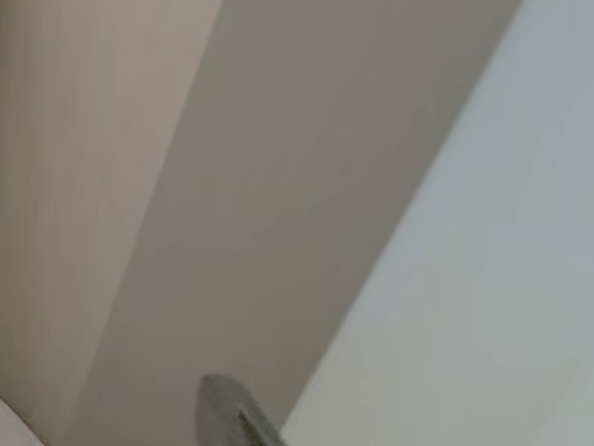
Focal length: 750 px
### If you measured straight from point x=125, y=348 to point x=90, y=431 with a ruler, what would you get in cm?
6.6

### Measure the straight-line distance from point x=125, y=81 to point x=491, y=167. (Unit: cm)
27.0

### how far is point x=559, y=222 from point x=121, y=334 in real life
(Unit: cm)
28.4

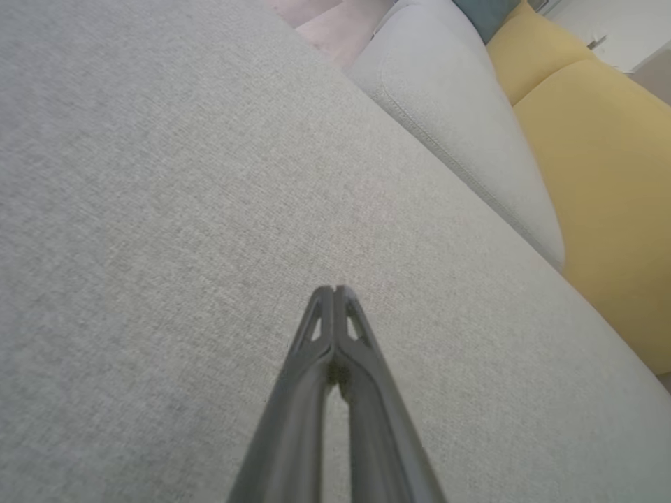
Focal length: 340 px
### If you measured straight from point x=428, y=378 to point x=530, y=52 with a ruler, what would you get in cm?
196.5

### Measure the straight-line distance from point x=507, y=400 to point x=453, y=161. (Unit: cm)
44.6

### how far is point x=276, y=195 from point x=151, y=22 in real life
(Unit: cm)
14.5

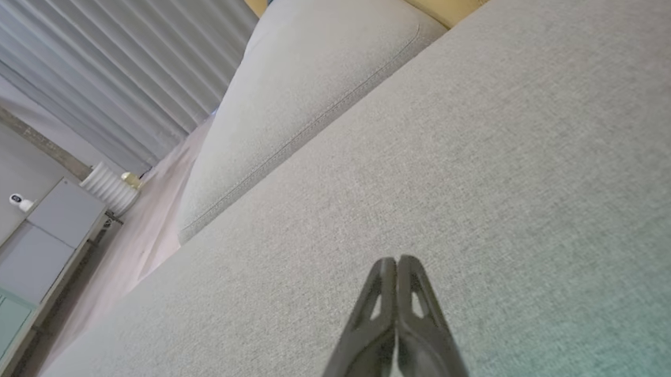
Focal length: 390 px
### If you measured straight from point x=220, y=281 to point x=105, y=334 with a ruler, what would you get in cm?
21.4

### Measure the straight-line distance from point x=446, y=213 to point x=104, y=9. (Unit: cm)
401.8

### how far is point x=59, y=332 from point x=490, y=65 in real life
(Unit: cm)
278.8

